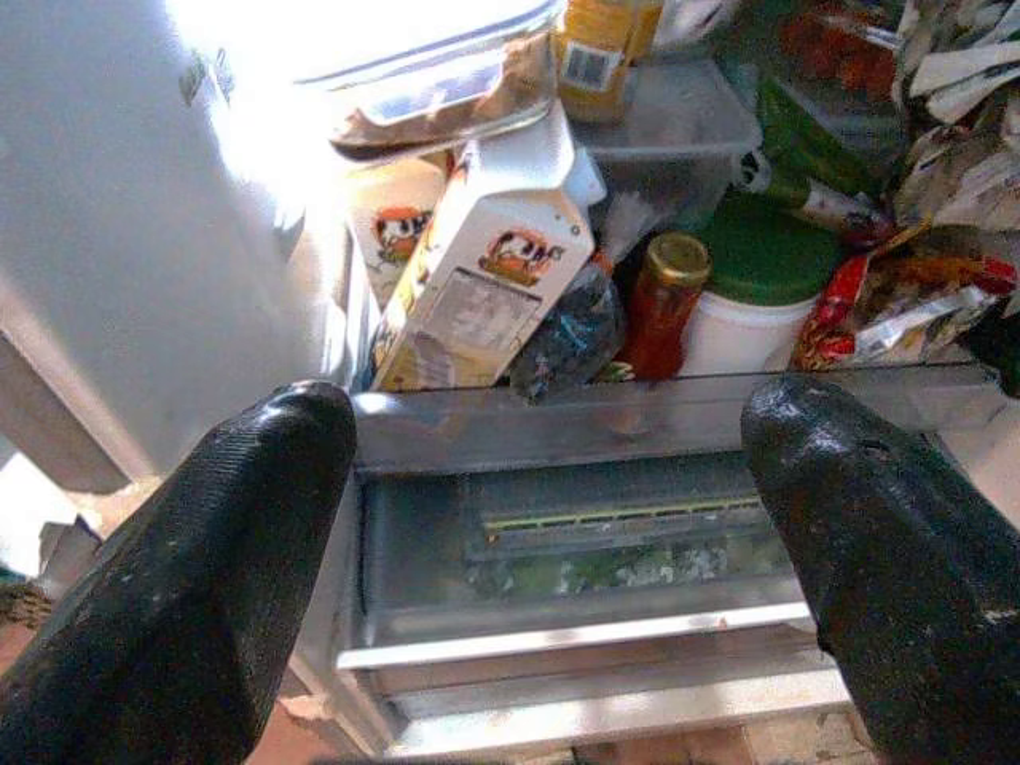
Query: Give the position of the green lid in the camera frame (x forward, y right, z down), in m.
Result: [0.390, 0.156, -0.074]
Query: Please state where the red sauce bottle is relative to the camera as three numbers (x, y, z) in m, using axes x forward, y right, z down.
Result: [0.362, 0.091, -0.065]
